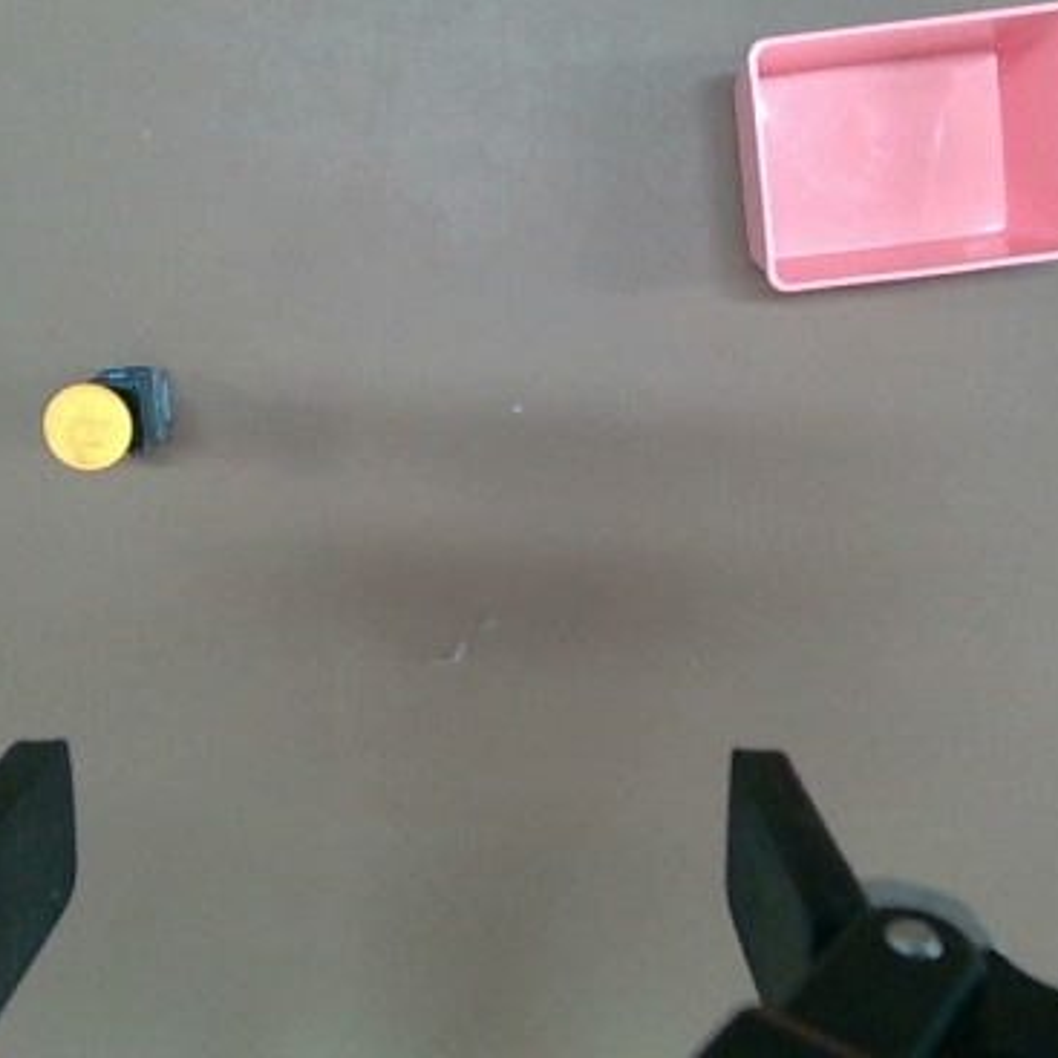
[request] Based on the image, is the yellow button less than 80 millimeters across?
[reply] yes
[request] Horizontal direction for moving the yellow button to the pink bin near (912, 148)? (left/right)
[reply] right
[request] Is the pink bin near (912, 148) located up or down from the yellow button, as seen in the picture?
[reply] up
